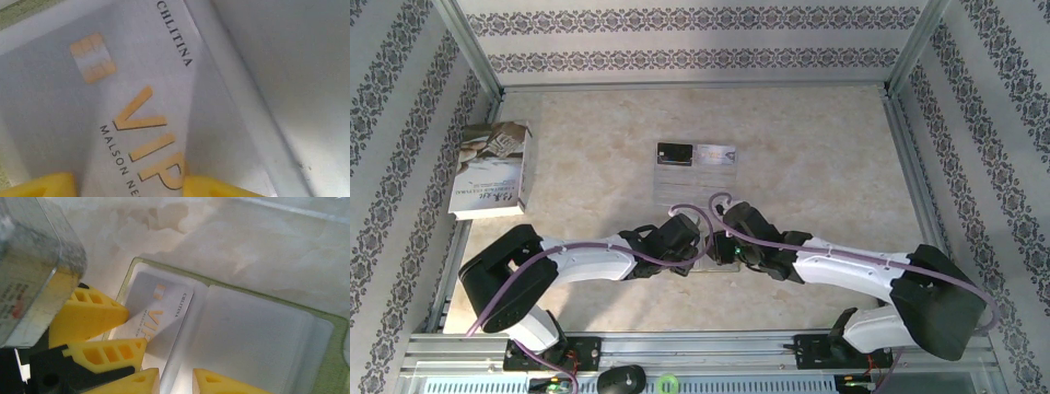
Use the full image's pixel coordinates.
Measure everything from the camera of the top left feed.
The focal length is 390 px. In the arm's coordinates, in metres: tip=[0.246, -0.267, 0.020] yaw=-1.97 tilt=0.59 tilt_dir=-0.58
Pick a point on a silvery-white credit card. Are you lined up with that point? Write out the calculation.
Silvery-white credit card: pixel (44, 99)
Spot straight below the gripper: (128, 194)
Gap right in the picture ≈ -0.021 m
Gap up in the picture ≈ 0.022 m
Picture right, in the arm's axes = (cos(yaw), sin(yaw)) = (cos(-1.97), sin(-1.97)) = (-0.389, -0.921)
Picture up, in the arm's axes = (-sin(yaw), cos(yaw)) = (0.921, -0.389)
Move = gap right * picture right + gap up * picture up = -0.021 * (-0.389, -0.921) + 0.022 * (0.921, -0.389) = (0.028, 0.011) m
Target = tip + move = (0.246, -0.267) + (0.028, 0.011) = (0.274, -0.256) m
Distance to move = sqrt(0.028^2 + 0.011^2) = 0.030 m
Lined up (within 0.02 m)? 0.030 >= 0.02, so no
